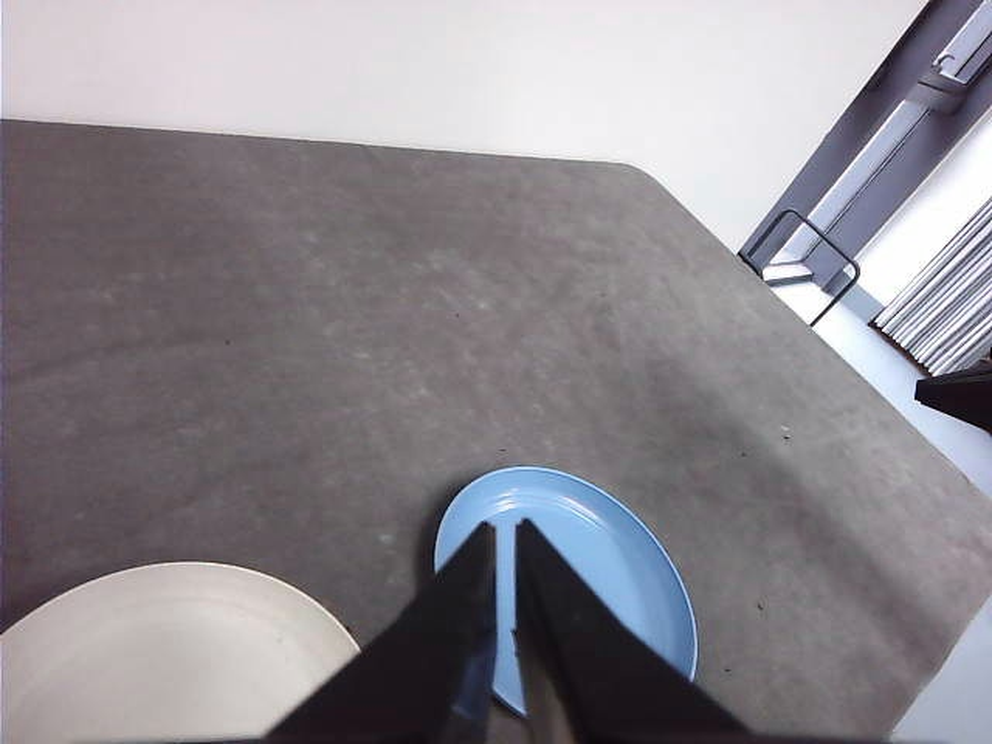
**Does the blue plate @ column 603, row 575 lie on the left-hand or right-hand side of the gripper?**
right

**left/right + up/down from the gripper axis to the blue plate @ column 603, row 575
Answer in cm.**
7.2 cm to the right; 26.0 cm down

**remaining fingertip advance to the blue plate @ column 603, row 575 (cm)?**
34.1 cm

